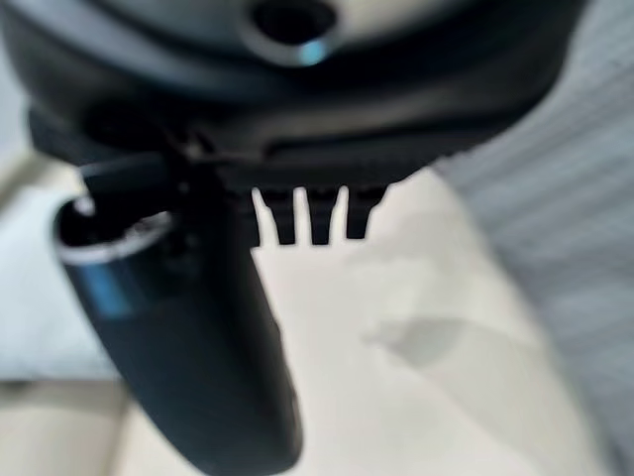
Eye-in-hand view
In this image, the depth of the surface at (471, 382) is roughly 22.6 centimeters.
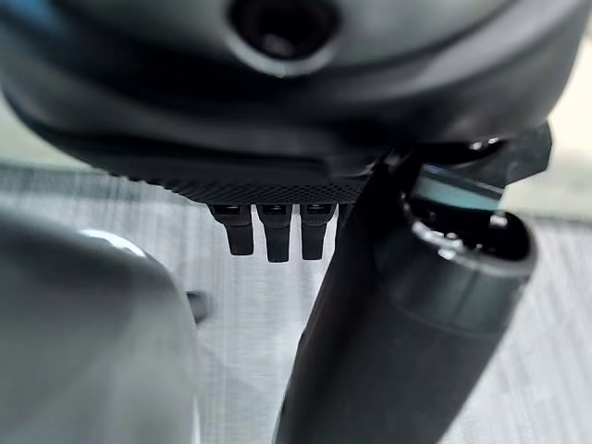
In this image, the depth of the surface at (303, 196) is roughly 7.6 centimeters.
